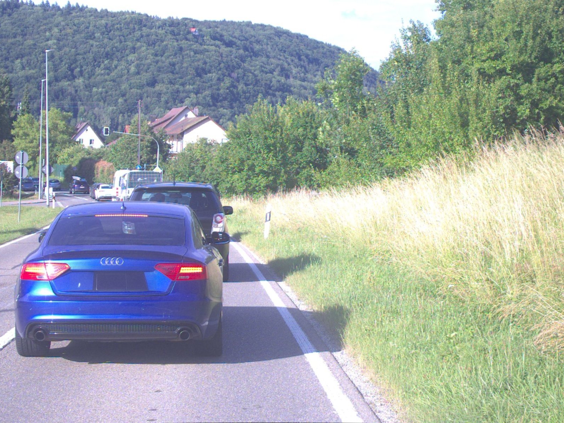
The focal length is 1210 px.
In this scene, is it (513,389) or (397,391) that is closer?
(513,389)

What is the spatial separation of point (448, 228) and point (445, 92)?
1711 centimetres

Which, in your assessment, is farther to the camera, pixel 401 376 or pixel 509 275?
pixel 509 275

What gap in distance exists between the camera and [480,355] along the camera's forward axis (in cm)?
909

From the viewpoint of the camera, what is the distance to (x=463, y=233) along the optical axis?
671 inches

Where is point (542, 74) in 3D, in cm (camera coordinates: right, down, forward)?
(874, -458, 4070)

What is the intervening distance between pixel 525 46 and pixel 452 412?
33.7 m

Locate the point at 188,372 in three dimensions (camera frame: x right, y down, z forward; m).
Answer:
(-0.77, 1.32, 9.95)

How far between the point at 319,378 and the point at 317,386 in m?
0.59

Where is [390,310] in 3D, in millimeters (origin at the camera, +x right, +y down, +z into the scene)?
(1142, 1031, 12722)

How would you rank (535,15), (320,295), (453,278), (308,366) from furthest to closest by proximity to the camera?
(535,15), (320,295), (453,278), (308,366)

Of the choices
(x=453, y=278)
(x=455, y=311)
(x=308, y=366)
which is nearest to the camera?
(x=308, y=366)

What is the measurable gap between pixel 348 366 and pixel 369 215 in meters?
14.6

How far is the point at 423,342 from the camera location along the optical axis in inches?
411

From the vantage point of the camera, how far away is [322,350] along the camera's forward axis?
453 inches

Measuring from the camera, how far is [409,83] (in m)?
39.2

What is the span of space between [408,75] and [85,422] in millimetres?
32450

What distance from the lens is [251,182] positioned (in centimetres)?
7195

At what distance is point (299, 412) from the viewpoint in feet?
27.3

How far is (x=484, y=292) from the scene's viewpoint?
47.3ft

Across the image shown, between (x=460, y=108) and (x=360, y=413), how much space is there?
25463mm

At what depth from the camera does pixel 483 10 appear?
48123mm
